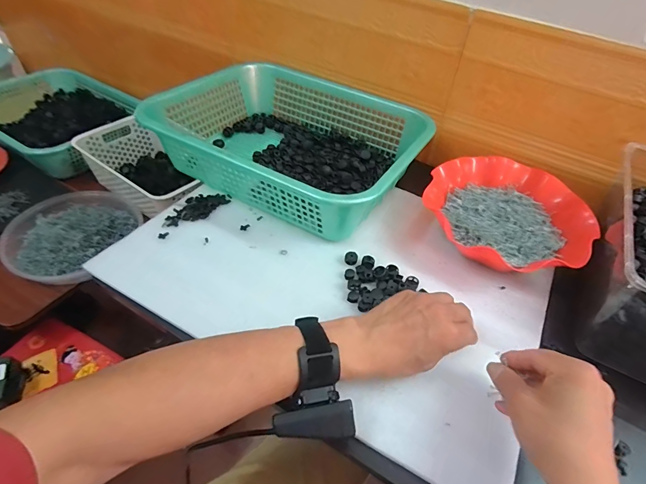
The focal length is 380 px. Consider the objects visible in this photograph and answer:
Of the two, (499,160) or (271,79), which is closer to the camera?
(499,160)

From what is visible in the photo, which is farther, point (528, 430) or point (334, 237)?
point (334, 237)

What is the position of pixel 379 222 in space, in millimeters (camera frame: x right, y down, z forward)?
(86, -29, 557)

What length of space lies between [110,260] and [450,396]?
1.397 ft

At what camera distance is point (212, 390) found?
0.29 meters

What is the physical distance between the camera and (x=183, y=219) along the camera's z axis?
545 millimetres

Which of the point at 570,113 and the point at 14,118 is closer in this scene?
the point at 570,113

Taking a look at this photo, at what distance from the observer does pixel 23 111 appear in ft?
3.55

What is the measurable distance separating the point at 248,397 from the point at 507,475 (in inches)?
9.35

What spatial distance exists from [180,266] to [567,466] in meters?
0.44

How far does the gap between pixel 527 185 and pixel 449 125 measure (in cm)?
16.9

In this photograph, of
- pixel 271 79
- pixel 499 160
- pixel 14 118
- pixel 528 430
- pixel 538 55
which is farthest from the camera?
pixel 14 118

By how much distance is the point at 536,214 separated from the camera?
0.54 m

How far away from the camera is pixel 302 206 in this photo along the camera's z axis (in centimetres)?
49.3

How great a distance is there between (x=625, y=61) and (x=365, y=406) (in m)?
0.54

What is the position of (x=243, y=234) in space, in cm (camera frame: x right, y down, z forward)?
(-10.9, -1.0, 53.0)

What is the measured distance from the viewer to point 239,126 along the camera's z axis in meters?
0.72

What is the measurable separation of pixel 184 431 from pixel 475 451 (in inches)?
9.99

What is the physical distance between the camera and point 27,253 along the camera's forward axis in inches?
28.89

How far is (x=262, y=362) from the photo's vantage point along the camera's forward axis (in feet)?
1.04

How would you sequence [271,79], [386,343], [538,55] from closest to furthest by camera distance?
[386,343] → [538,55] → [271,79]

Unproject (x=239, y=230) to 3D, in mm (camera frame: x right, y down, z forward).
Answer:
(-114, -16, 532)

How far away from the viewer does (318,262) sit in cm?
50.0
